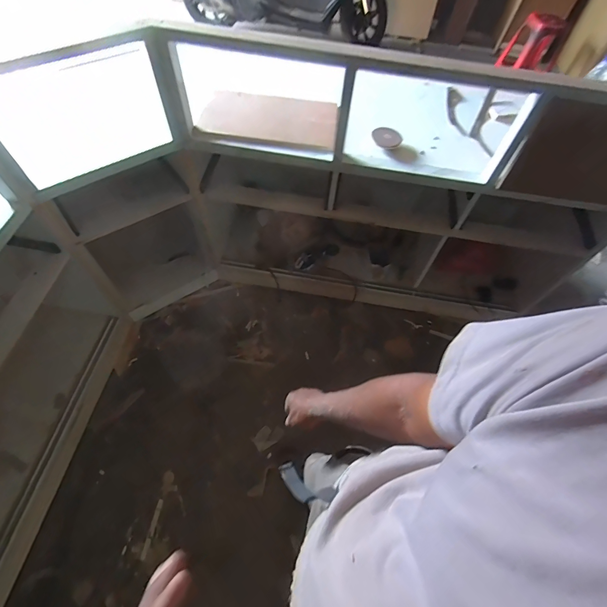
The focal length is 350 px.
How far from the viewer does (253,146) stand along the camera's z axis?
1079 mm

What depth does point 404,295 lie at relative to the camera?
64.62 inches

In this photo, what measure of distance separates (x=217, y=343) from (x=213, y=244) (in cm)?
43.6

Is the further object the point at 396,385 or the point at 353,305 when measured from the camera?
the point at 353,305

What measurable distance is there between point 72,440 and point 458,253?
1.802 m

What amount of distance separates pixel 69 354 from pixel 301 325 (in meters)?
0.966

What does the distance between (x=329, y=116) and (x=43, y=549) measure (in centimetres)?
173.4

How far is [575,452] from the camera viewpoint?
0.175m

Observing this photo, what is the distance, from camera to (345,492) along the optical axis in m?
0.379

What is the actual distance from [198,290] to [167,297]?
150 mm

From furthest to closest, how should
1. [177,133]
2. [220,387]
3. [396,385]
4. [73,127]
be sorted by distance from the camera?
[220,387] → [177,133] → [73,127] → [396,385]

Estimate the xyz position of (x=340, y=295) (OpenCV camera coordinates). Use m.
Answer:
(0.176, -0.040, 1.682)

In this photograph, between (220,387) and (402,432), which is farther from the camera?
(220,387)

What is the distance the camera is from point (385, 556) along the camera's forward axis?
29.6 centimetres

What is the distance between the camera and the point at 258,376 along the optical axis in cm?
153.0

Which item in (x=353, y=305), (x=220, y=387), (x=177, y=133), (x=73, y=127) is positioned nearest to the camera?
(x=73, y=127)

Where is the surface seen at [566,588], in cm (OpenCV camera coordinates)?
(11.6, 12.6, 15.4)

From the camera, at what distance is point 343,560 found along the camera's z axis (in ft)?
1.046

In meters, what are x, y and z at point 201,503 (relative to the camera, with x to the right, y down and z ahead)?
(-0.374, 0.731, 1.278)

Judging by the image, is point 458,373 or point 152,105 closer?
point 458,373

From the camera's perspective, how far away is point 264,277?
1.670 metres

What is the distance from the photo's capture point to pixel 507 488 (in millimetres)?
192

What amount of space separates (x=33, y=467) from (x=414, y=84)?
184.3 cm
